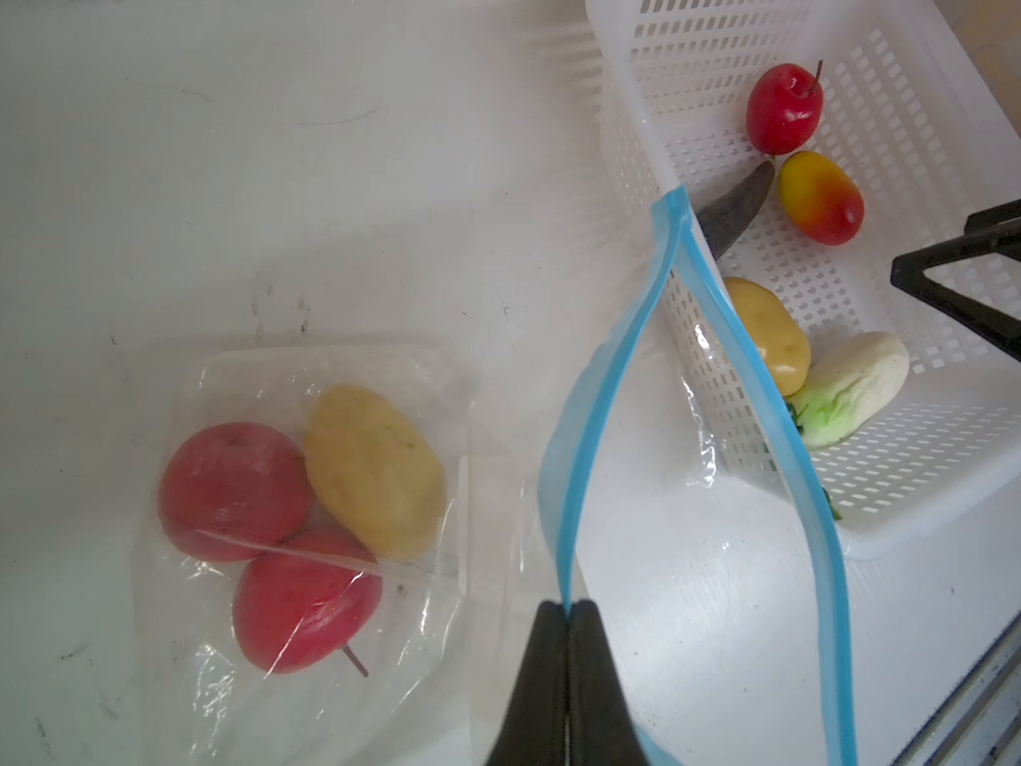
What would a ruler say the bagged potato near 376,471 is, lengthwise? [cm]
9.3

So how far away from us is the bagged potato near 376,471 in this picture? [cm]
21.6

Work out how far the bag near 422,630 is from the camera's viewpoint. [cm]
24.7

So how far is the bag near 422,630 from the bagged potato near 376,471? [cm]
9.8

